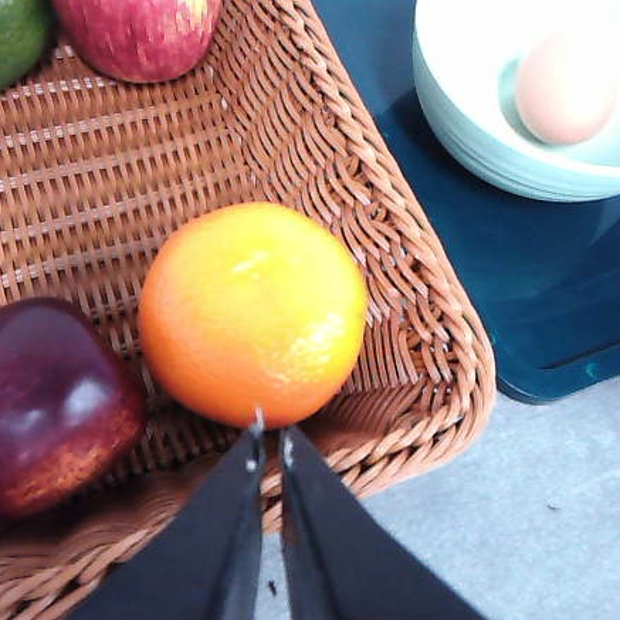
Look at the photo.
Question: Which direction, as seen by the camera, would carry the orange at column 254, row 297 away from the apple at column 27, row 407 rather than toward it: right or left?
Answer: right

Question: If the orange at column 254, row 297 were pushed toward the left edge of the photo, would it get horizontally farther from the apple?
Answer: no

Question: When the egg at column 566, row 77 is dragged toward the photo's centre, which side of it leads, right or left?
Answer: left

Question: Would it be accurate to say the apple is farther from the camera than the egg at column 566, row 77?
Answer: no

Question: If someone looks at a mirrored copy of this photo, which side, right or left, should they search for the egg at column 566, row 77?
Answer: left

